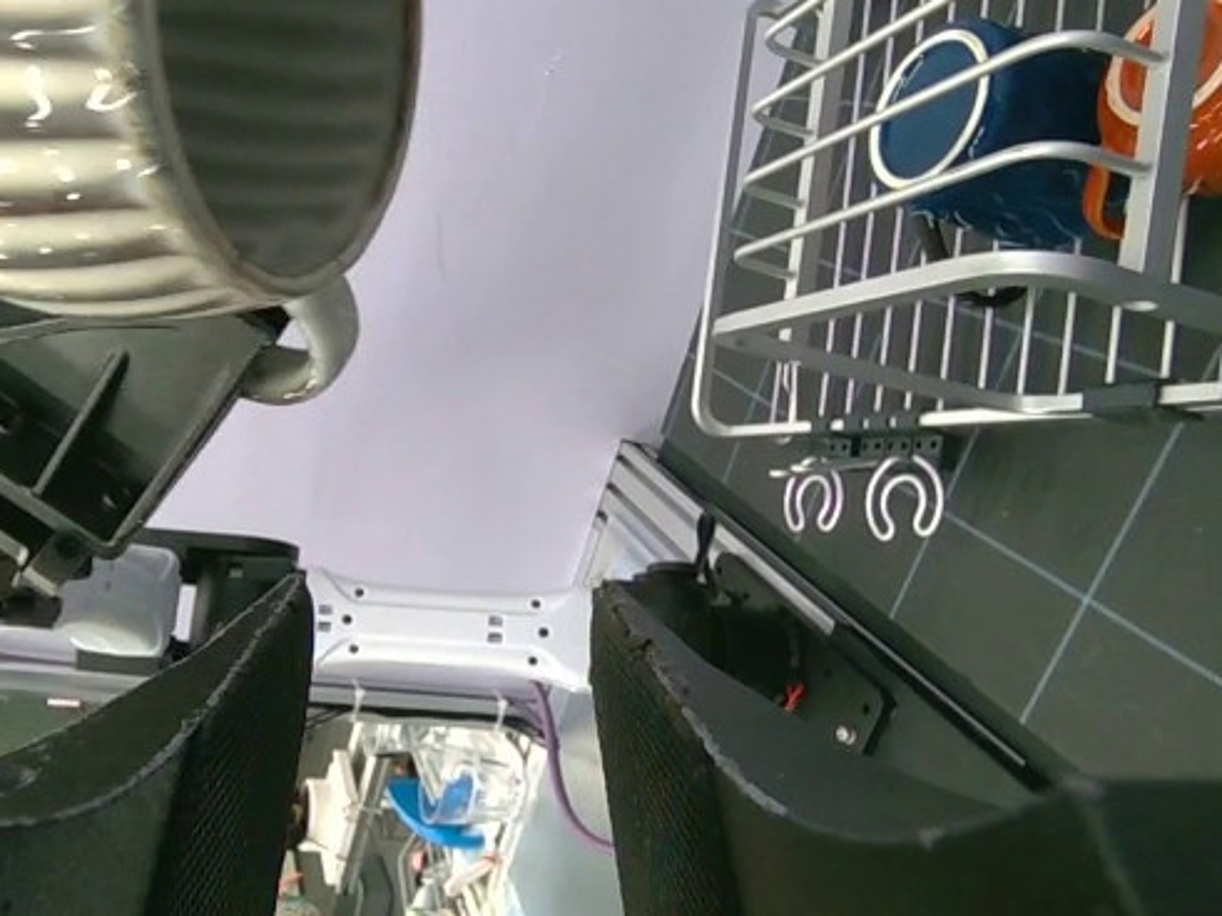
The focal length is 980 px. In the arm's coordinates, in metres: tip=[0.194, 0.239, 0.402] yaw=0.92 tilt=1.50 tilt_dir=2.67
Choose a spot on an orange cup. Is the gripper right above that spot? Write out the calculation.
Orange cup: at (1208, 155)
Where the gripper would land: right of the image
Offset right in the image ~ -0.003 m
Offset up in the image ~ 0.219 m
Image right, in the arm's axes = (cos(yaw), sin(yaw)) = (cos(0.92), sin(0.92)) = (0.606, 0.796)
Image up, in the arm's axes = (-sin(yaw), cos(yaw)) = (-0.796, 0.606)
Move = offset right * image right + offset up * image up = -0.003 * (0.606, 0.796) + 0.219 * (-0.796, 0.606) = (-0.176, 0.130) m
Goal = tip + move = (0.194, 0.239) + (-0.176, 0.130) = (0.018, 0.369) m
Distance to move = sqrt((-0.176)**2 + 0.130**2) = 0.219 m
Lined up (within 0.02 m)? 0.219 >= 0.02, so no
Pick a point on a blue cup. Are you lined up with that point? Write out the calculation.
Blue cup: at (1026, 205)
Where the gripper would land: right of the image
Offset right in the image ~ -0.075 m
Offset up in the image ~ 0.261 m
Image right, in the arm's axes = (cos(yaw), sin(yaw)) = (cos(0.92), sin(0.92)) = (0.606, 0.796)
Image up, in the arm's axes = (-sin(yaw), cos(yaw)) = (-0.796, 0.606)
Move = offset right * image right + offset up * image up = -0.075 * (0.606, 0.796) + 0.261 * (-0.796, 0.606) = (-0.253, 0.098) m
Goal = tip + move = (0.194, 0.239) + (-0.253, 0.098) = (-0.059, 0.337) m
Distance to move = sqrt((-0.253)**2 + 0.098**2) = 0.271 m
Lined up (within 0.02 m)? 0.271 >= 0.02, so no
